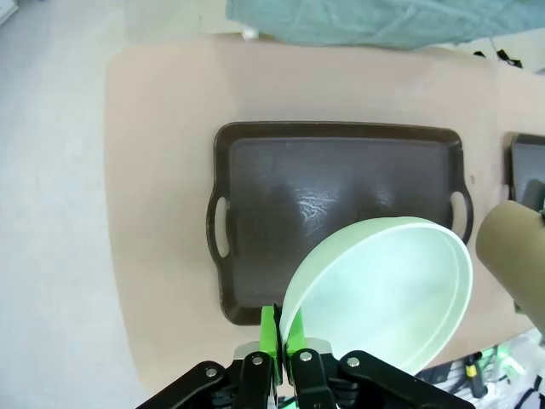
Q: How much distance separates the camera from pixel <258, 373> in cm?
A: 9.2
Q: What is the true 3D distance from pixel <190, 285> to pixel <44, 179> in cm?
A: 98.9
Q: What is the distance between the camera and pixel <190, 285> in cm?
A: 43.1
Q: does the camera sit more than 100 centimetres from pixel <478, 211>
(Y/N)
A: N
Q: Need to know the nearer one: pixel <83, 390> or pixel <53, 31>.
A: pixel <53, 31>
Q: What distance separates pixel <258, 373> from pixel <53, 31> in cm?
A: 148.3
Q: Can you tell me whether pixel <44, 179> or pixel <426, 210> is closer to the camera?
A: pixel <426, 210>
